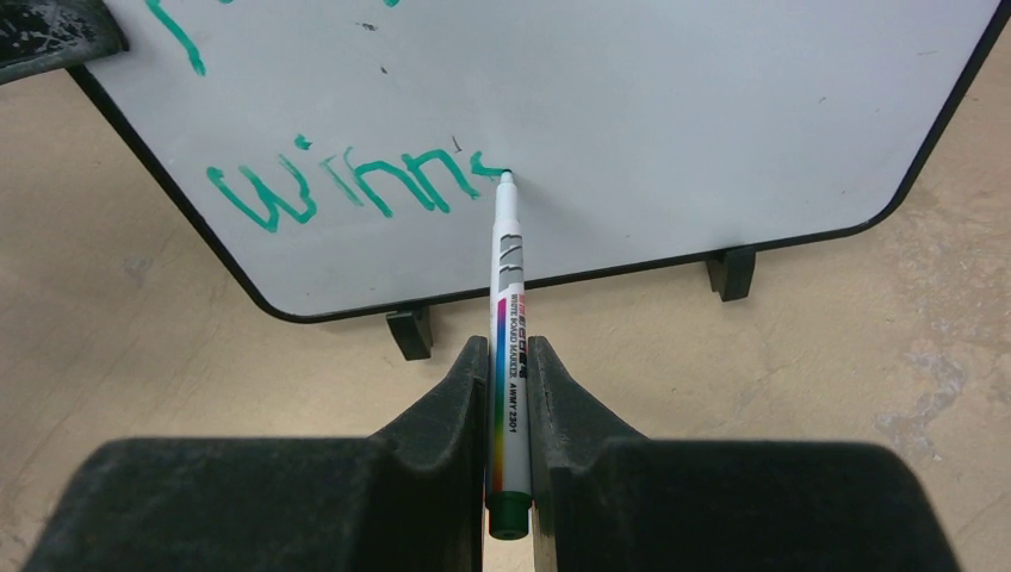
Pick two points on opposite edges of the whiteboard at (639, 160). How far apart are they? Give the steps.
Actual size ≈ 28.9 cm
Edge pixels: (146, 160), (913, 160)
Apparent size = 913 - 146 = 767 px
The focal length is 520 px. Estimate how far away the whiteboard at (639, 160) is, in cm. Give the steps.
Depth = focal length * actual size / apparent size = 520 * 28.9 / 767 = 19.6 cm
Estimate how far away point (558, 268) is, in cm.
23.0
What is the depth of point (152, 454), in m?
0.034
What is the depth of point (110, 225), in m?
0.287
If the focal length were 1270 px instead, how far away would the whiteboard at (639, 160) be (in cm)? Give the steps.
Depth = focal length * actual size / apparent size = 1270 * 28.9 / 767 = 47.9 cm
